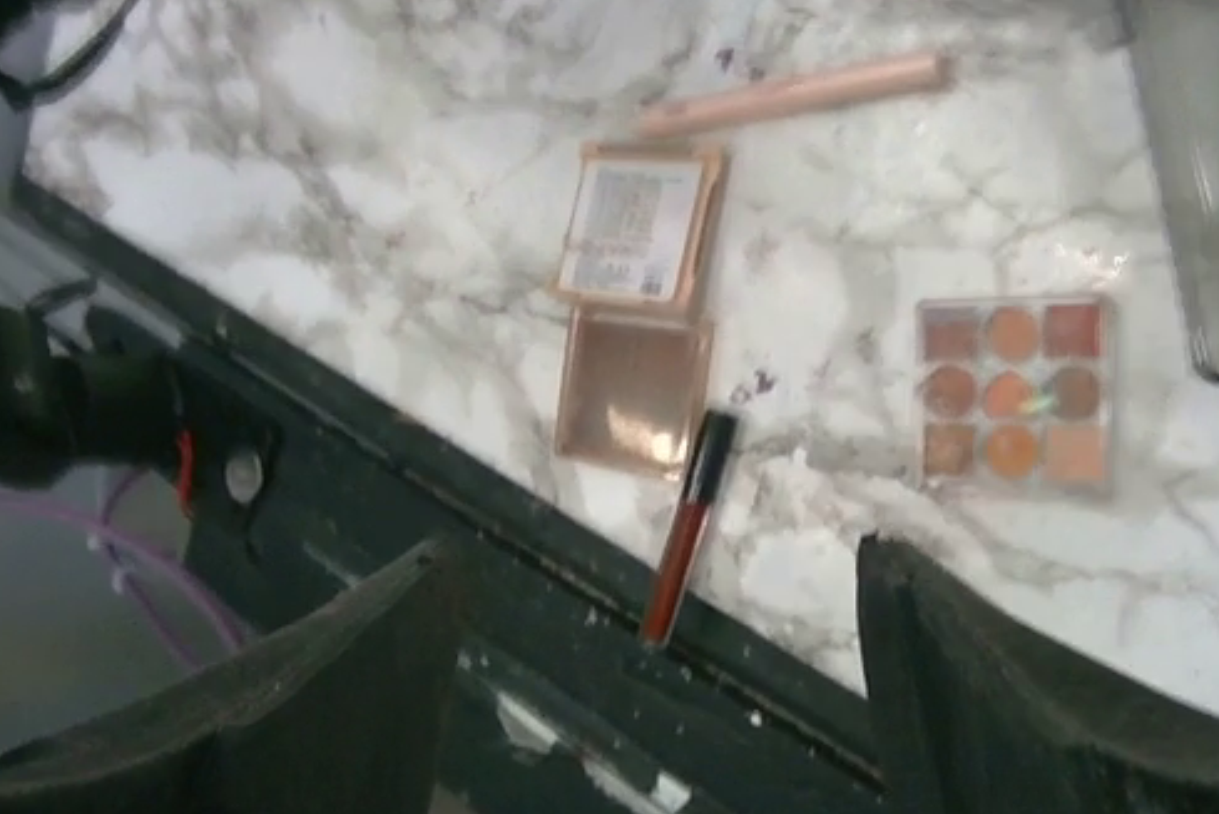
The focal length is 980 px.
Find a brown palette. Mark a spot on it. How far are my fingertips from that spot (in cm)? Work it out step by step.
Where the fingertips would meet: pixel (663, 561), depth ≈ 14.9 cm
Brown palette: pixel (1018, 374), depth ≈ 33.6 cm
Ahead = object depth - fingertip depth = 33.6 - 14.9 = 18.7 cm
Right of the fingertips ≈ 11.5 cm
Down from the fingertips ≈ -3.9 cm
Distance = sqrt(ahead^2 + right^2 + down^2) = sqrt(18.7^2 + 11.5^2 + (-3.9)^2) = 22.3 cm
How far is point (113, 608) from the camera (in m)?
0.60
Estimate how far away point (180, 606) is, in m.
0.56
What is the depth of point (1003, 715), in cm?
8.1
